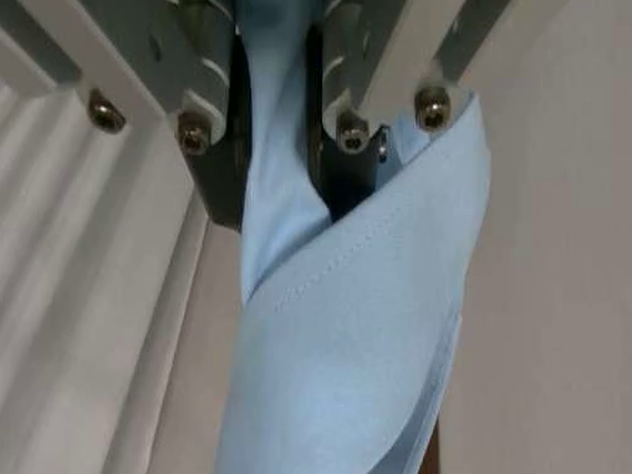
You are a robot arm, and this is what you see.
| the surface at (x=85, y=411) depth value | 45.7 cm |
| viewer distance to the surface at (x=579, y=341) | 30.3 cm |
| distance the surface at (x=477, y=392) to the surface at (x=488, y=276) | 7.9 cm |
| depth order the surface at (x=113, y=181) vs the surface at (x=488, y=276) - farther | the surface at (x=113, y=181) |
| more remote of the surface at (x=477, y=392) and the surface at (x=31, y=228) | the surface at (x=31, y=228) |
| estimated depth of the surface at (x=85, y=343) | 46.8 cm |
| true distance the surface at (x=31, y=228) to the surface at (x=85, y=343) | 11.0 cm |
